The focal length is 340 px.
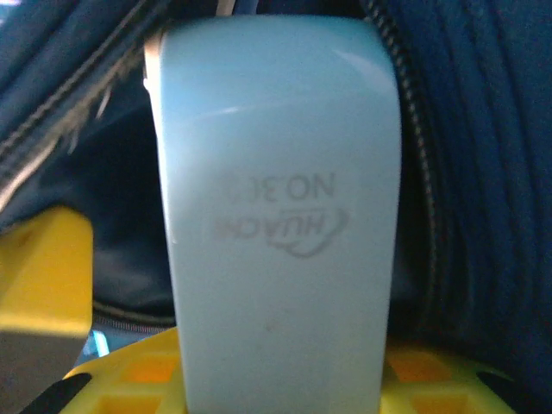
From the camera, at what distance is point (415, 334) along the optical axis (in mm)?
70

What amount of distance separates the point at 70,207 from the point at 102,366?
0.202ft

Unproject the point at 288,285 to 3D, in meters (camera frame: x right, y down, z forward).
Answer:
(0.002, 0.011, 0.051)

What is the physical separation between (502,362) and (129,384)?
6.9cm

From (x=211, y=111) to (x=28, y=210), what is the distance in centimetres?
8.7

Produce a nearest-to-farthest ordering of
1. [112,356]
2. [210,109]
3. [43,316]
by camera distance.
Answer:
[210,109] → [112,356] → [43,316]

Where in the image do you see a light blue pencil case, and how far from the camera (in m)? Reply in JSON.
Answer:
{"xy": [276, 216], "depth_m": 0.048}

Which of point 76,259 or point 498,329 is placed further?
point 76,259

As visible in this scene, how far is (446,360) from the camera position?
6.7cm

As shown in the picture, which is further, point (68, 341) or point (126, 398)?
point (68, 341)

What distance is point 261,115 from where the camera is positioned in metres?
0.04

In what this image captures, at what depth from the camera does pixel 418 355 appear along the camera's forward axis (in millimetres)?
69

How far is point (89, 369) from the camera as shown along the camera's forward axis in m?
0.07

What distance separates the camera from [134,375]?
0.07 meters

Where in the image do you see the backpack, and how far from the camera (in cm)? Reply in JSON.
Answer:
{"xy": [474, 172], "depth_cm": 5.2}

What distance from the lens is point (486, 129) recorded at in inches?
1.92

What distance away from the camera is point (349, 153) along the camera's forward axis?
0.05 meters

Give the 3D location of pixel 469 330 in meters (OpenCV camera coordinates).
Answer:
(0.037, 0.023, 0.064)
